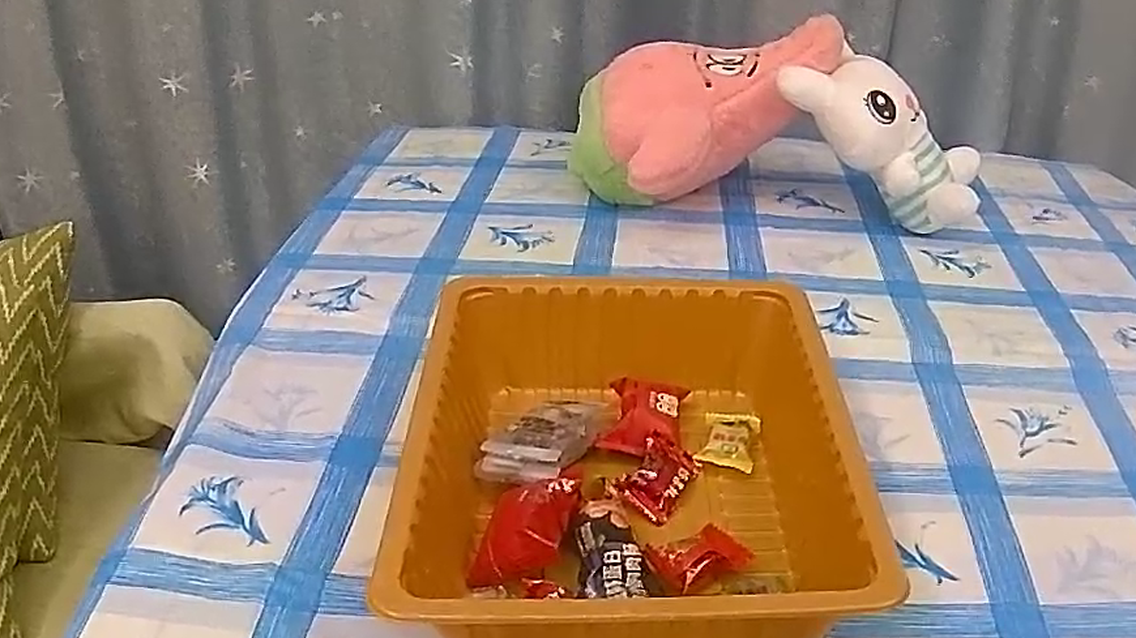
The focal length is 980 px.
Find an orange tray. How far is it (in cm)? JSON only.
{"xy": [512, 343], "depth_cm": 58.3}
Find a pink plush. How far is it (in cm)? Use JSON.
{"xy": [673, 114], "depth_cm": 75.0}
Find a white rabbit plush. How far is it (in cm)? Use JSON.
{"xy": [868, 114], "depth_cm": 73.4}
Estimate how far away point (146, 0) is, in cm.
88.4
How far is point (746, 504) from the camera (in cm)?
52.4
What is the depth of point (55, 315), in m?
0.937
